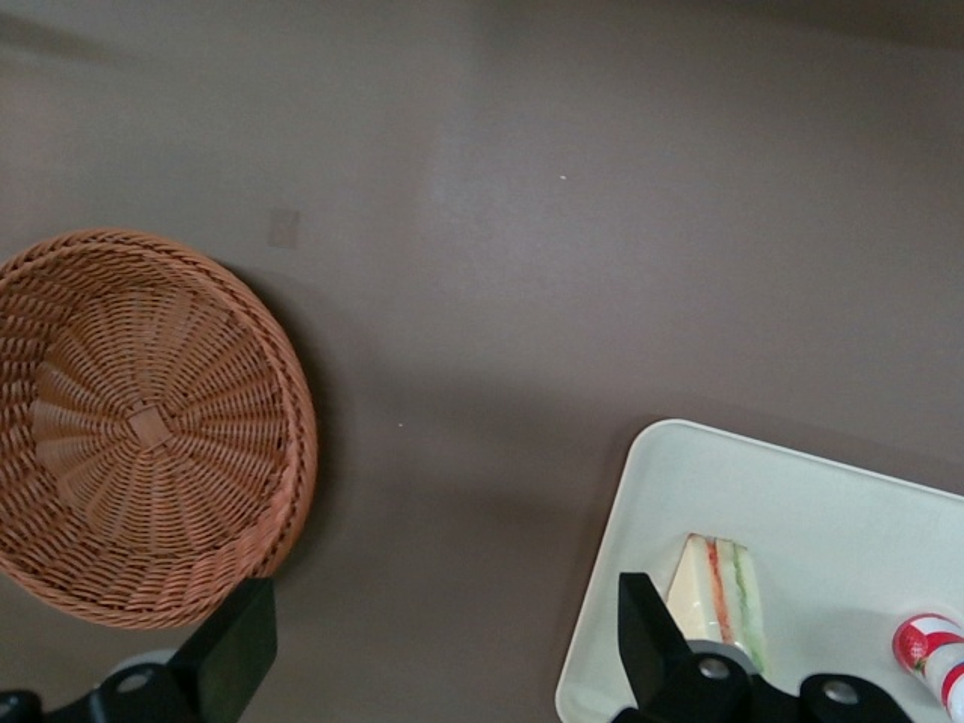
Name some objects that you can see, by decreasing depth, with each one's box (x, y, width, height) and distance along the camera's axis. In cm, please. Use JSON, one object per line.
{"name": "brown wicker basket", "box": [0, 229, 318, 399], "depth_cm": 46.1}
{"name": "white tray", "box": [556, 420, 408, 303], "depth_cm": 43.5}

